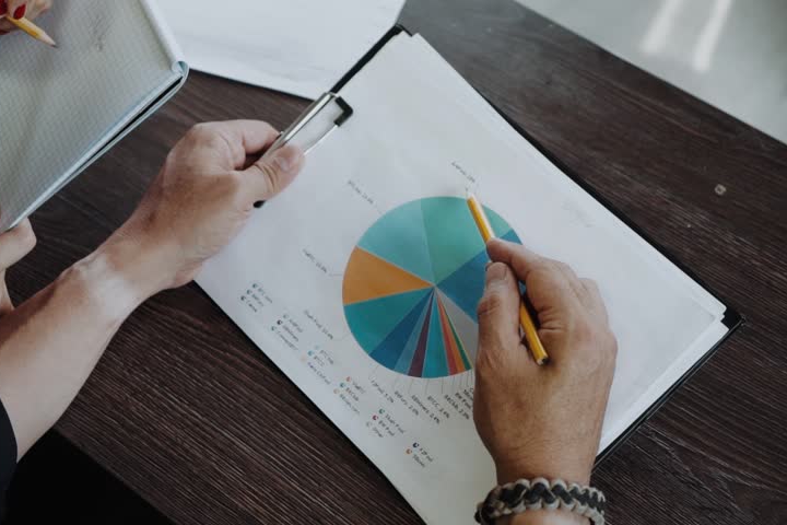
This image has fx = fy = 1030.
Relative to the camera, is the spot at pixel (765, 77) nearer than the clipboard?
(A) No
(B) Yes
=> (A) No
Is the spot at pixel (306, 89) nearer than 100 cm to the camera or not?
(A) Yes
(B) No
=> (A) Yes
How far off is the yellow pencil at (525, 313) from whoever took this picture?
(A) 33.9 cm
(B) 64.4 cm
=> (B) 64.4 cm
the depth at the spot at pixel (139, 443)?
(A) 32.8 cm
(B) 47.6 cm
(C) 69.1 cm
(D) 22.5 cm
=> (C) 69.1 cm
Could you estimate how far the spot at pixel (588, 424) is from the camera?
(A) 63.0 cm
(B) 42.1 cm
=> (A) 63.0 cm
